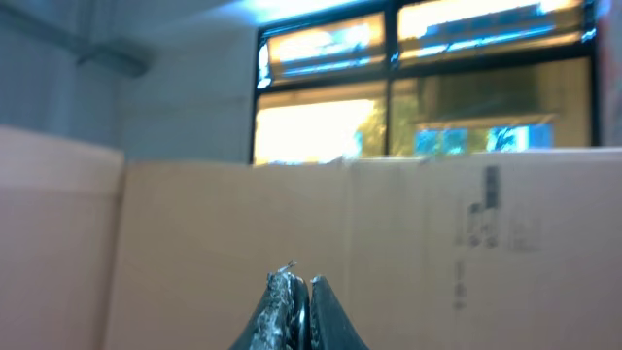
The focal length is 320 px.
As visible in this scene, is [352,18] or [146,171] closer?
[146,171]

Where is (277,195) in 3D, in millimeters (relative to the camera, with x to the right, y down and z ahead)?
(-65, 48, 666)

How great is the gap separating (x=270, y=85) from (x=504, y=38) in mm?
1560

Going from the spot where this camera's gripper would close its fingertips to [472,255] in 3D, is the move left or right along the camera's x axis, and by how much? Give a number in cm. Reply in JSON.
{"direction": "right", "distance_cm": 25.6}

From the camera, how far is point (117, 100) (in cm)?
309.2

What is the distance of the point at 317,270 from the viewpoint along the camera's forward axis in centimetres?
60.4

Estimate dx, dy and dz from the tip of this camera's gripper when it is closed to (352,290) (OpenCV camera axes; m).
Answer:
(0.079, 0.177, 0.475)

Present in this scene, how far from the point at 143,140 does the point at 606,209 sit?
3.20 m

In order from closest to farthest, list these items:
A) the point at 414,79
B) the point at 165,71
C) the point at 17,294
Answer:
the point at 17,294, the point at 414,79, the point at 165,71

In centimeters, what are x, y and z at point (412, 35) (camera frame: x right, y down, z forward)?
(66.7, -88.3, 201.1)

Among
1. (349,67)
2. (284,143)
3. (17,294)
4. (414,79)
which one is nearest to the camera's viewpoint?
(17,294)

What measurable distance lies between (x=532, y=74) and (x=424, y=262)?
174.6cm

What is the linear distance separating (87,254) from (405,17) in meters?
2.11

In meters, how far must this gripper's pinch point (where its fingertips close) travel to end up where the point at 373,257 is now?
0.49

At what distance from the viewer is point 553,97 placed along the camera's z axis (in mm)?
1674

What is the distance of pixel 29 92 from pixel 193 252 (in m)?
2.75

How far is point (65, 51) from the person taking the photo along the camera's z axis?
8.995 ft

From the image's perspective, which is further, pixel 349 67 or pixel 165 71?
pixel 165 71

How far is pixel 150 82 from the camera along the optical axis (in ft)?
9.79

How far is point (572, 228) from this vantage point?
1.430 feet

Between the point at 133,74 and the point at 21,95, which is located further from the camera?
the point at 133,74

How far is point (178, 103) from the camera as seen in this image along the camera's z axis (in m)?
2.79

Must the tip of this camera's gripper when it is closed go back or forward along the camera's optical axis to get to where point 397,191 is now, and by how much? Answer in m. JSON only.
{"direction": "forward", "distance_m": 0.458}

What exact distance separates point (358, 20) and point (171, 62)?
174.2 centimetres

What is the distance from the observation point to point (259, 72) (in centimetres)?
248.1

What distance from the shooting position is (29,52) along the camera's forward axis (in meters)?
2.52

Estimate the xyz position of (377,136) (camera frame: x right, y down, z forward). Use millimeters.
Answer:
(442, -234, 2020)
